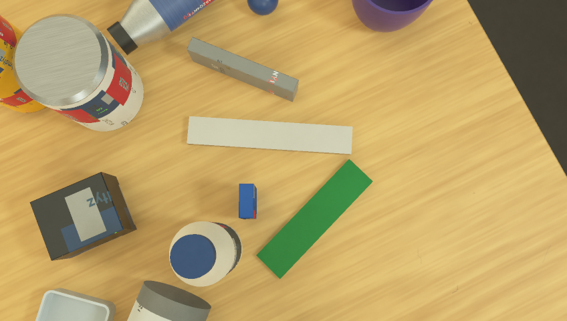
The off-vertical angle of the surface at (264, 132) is 90 deg.
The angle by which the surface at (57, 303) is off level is 0 deg.
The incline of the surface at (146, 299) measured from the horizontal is 39 deg.
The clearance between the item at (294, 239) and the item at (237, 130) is 4 mm.
